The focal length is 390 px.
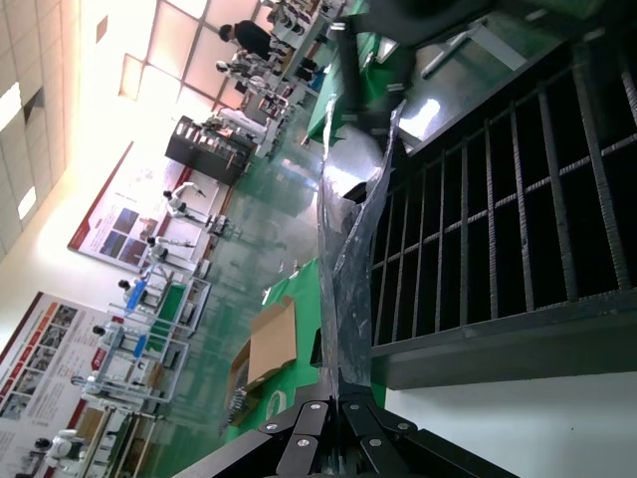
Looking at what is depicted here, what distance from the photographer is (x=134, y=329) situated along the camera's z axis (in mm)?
6055

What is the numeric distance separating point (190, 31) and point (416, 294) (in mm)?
7367

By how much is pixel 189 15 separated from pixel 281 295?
6.571 meters

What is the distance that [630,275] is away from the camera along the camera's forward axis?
0.979 ft

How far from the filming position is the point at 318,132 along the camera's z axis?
189.3 centimetres

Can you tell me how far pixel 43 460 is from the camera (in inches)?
229.44

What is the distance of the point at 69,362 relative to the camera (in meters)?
6.306

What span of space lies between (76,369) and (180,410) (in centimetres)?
256.2

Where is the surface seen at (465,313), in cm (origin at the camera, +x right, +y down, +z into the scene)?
(15.6, 7.9, 40.7)

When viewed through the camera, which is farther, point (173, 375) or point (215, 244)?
point (215, 244)

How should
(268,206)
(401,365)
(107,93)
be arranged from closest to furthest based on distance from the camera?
(401,365)
(268,206)
(107,93)

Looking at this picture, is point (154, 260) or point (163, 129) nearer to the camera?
point (154, 260)

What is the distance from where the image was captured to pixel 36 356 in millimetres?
6145

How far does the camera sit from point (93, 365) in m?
6.426

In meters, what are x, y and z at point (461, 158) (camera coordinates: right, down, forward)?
(0.211, -0.113, 0.565)

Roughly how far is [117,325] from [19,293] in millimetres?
1911

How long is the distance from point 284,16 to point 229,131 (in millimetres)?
3863

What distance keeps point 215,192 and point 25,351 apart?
13.692 ft

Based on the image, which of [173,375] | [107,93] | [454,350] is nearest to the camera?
[454,350]

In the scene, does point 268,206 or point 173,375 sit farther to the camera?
point 173,375

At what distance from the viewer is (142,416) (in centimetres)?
560.8

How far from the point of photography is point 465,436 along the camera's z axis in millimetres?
511

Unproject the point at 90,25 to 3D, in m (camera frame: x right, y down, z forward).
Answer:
(-3.383, -3.170, 5.785)
